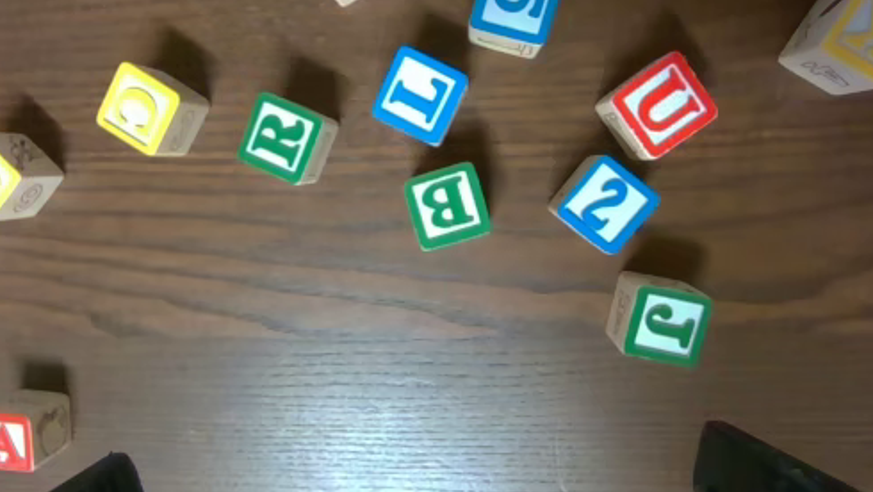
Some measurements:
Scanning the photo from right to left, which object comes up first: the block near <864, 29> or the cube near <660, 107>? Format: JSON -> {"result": "the block"}
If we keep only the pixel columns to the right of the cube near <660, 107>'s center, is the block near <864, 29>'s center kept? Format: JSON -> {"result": "yes"}
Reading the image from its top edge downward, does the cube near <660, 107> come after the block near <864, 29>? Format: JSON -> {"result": "yes"}
